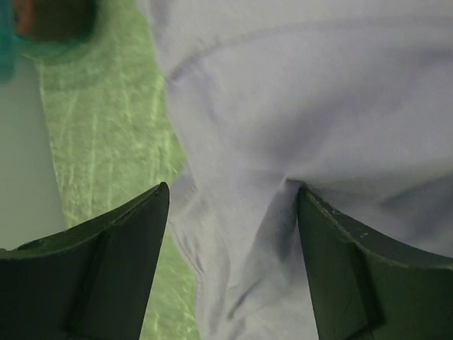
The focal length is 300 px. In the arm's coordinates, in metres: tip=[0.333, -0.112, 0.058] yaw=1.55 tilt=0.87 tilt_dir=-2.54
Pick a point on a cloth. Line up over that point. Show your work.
Cloth: at (341, 84)
Going straight down, the gripper lands at: (271, 176)
Error right in the image ≈ 0.039 m
Error up in the image ≈ 0.054 m
Image right, in the arm's axes = (cos(yaw), sin(yaw)) = (cos(1.55), sin(1.55)) = (0.021, 1.000)
Image up, in the arm's axes = (-sin(yaw), cos(yaw)) = (-1.000, 0.021)
Move = error right × image right + error up × image up = 0.039 × (0.021, 1.000) + 0.054 × (-1.000, 0.021) = (-0.053, 0.040) m
Target = tip + move = (0.333, -0.112) + (-0.053, 0.040) = (0.280, -0.072) m
Length of the move = √((-0.053)² + 0.040²) = 0.066 m
Lined up already (within 0.02 m)? 0.066 ≥ 0.02, so no
